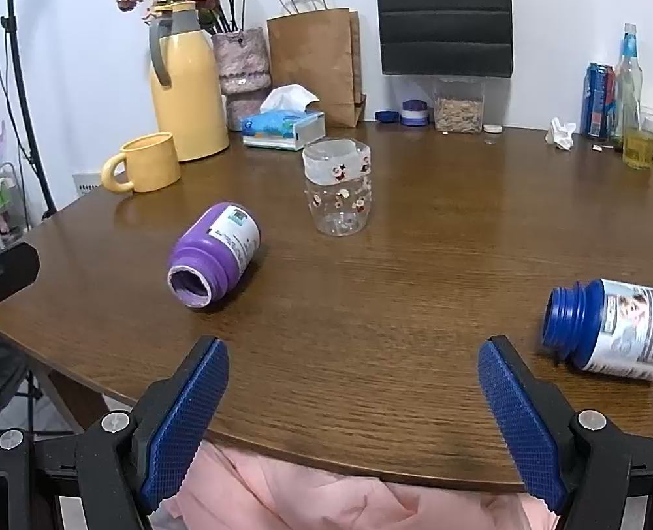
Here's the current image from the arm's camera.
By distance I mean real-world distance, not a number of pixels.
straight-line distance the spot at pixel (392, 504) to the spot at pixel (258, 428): 9 cm
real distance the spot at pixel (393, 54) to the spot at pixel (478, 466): 71 cm
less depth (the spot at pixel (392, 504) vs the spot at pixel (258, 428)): the spot at pixel (392, 504)
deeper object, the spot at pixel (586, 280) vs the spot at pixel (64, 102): the spot at pixel (64, 102)
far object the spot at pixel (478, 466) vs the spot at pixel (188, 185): the spot at pixel (188, 185)
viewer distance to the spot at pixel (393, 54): 68 cm
